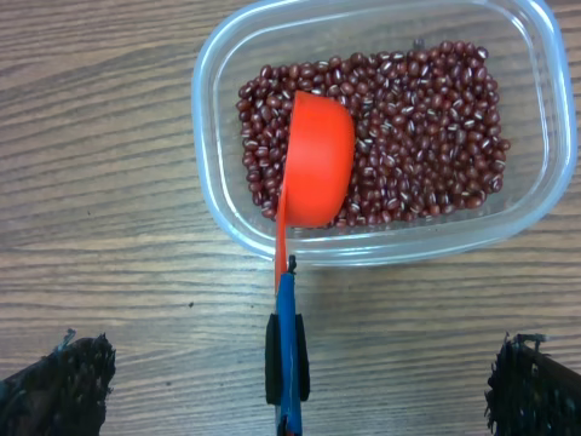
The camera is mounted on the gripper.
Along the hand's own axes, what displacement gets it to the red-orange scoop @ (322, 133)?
right: 0.2 in, up: 1.4 in and forward: 3.6 in
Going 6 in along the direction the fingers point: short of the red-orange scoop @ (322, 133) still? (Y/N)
N
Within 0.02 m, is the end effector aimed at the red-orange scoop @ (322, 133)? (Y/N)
N
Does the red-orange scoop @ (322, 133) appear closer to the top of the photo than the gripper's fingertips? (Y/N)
Y
